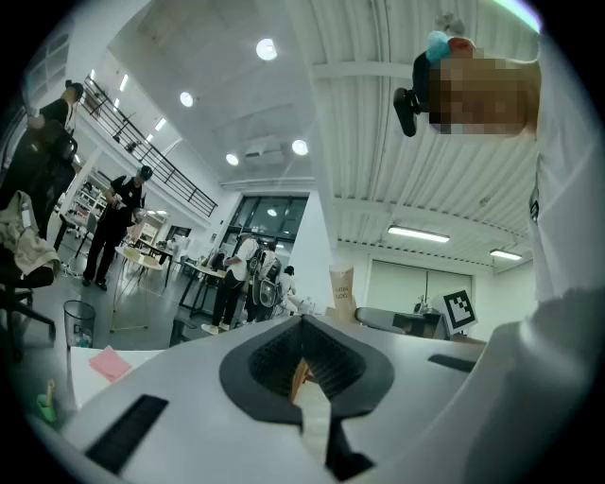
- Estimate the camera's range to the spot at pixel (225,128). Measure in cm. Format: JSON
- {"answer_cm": 380}
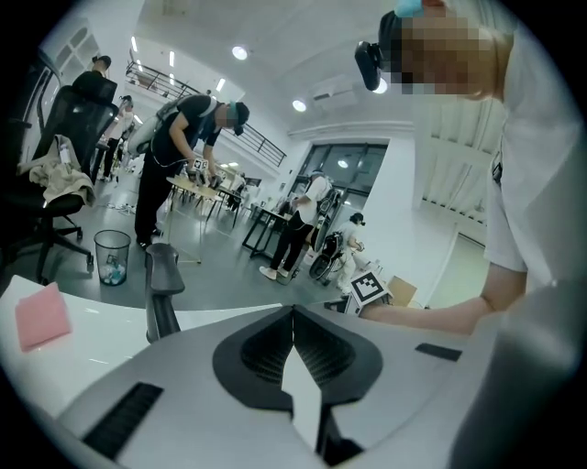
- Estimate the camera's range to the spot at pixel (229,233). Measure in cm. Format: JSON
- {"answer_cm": 268}
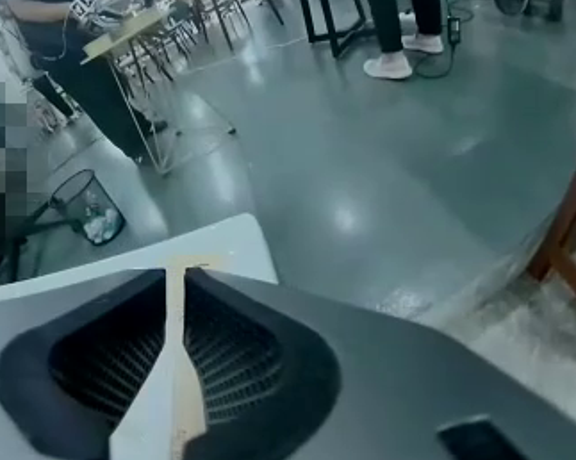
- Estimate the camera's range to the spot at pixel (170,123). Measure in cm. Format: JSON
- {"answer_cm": 159}
